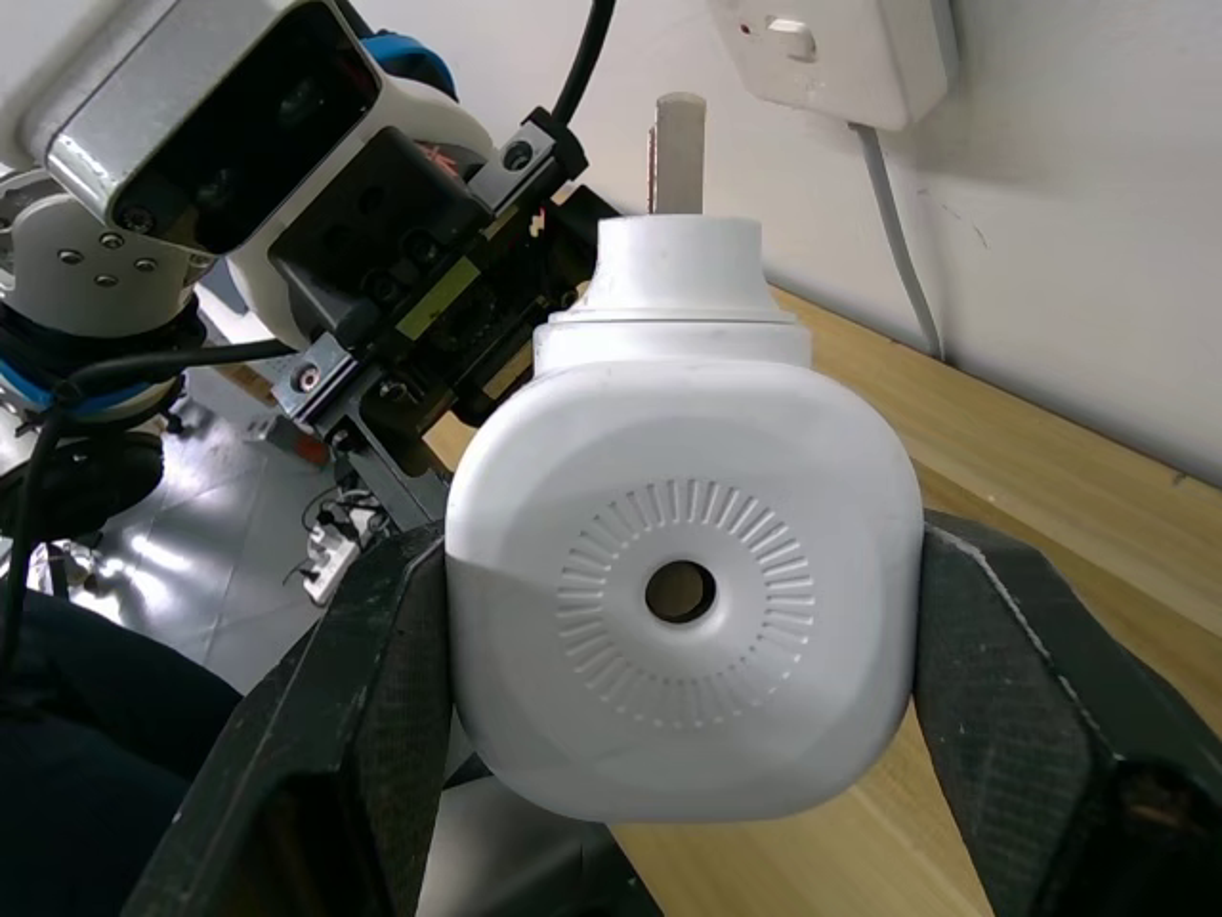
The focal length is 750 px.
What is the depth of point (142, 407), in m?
0.259
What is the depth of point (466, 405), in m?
0.163
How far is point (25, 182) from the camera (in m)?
0.182
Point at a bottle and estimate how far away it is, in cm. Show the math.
Position in the image: (684, 524)
Edges: (684, 216), (684, 820)
Apparent span = 820 - 216 = 604 px
True span ≈ 7.2 cm
Depth = focal length × true span / apparent span = 750 × 7.2 / 604 = 8.9 cm
